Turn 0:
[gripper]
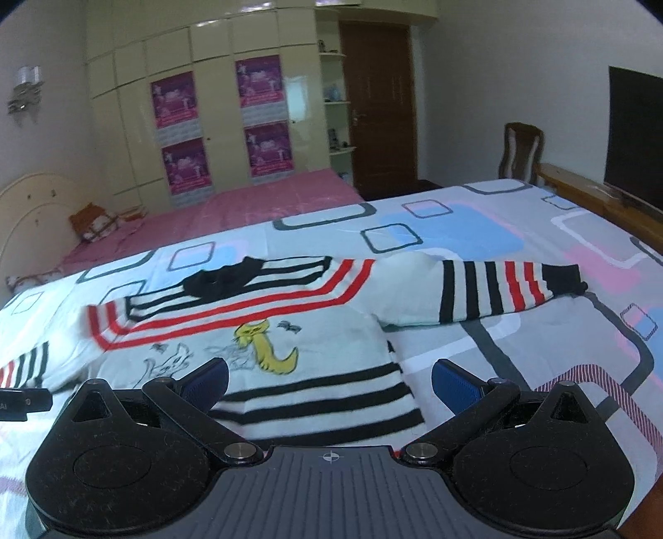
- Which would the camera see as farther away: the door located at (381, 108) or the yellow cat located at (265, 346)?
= door
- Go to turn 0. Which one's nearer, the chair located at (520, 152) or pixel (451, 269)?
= pixel (451, 269)
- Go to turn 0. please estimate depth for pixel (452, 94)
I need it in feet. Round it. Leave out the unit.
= 8
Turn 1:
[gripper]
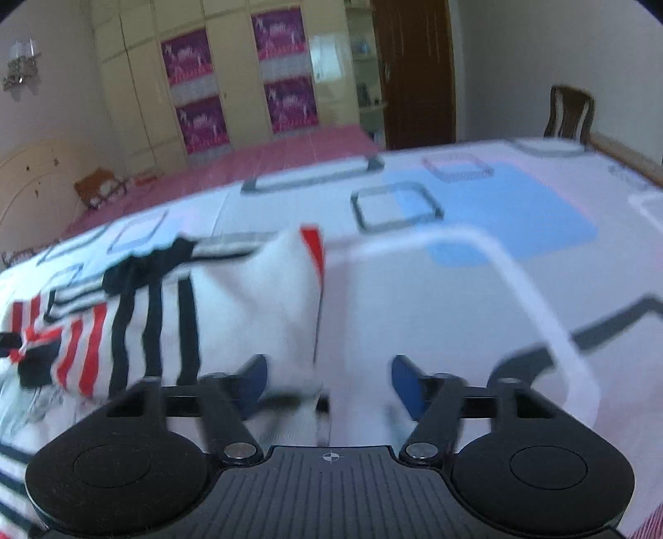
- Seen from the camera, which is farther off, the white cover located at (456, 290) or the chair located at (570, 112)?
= chair
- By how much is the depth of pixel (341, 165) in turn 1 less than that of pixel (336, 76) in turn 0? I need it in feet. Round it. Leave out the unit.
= 7
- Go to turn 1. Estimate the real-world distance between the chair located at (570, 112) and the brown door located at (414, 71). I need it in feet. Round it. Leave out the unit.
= 6
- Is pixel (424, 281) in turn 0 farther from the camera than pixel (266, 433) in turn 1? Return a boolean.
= True
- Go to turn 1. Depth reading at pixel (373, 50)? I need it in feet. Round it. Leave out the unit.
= 7
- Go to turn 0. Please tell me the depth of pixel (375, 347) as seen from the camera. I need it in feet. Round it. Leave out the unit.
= 1
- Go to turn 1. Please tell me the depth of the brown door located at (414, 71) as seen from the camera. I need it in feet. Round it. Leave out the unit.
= 8
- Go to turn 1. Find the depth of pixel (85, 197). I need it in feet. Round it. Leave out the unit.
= 5
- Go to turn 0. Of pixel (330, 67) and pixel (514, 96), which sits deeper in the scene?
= pixel (330, 67)
